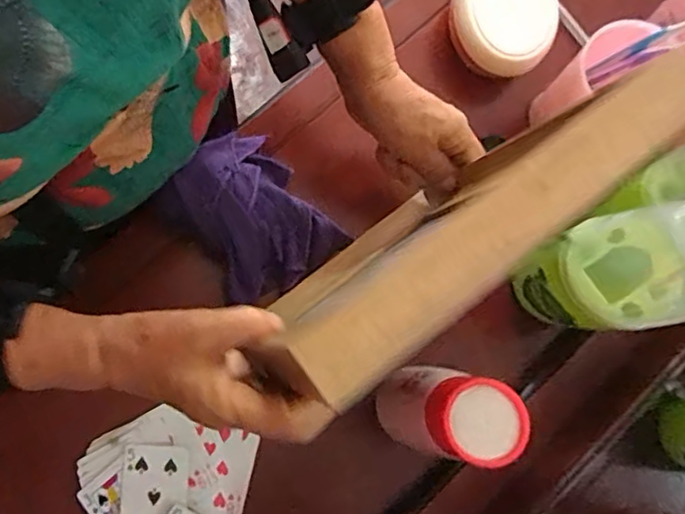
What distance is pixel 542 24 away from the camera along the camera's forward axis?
2.033 ft

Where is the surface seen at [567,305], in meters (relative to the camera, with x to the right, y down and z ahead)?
(0.175, 0.039, 0.541)

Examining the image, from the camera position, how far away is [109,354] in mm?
329

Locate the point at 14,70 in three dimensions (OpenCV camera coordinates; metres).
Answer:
(-0.142, -0.082, 0.229)

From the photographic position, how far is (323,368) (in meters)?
0.259

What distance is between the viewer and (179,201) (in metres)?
0.509

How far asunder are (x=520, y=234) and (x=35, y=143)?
9.29 inches

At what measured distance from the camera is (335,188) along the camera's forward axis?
624mm

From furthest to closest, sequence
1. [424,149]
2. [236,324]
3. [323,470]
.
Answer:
1. [323,470]
2. [424,149]
3. [236,324]

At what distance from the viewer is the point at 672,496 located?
61.8 cm

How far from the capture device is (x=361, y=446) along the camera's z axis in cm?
58.4

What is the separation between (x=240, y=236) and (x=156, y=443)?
0.649 feet

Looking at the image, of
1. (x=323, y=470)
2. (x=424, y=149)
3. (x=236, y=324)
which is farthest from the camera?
(x=323, y=470)

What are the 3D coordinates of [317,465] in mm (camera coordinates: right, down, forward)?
(-30, 198, 578)

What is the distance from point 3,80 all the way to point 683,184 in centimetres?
51.1

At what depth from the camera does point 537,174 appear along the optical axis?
0.305 m

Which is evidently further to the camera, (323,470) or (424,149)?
(323,470)

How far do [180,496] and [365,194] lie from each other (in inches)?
13.17

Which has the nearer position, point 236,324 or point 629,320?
point 236,324

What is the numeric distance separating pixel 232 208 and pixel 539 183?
285 mm

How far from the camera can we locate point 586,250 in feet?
1.667

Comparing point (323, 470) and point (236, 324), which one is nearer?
point (236, 324)
